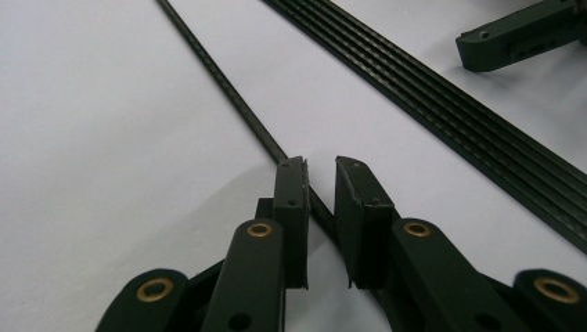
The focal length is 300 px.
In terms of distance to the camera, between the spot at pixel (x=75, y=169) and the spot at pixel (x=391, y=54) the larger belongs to the spot at pixel (x=391, y=54).
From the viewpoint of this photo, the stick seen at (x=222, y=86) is 129mm away.
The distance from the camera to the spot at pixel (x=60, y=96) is 119mm.
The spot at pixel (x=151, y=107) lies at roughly 121mm from the camera.
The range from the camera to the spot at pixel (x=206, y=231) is 104mm.
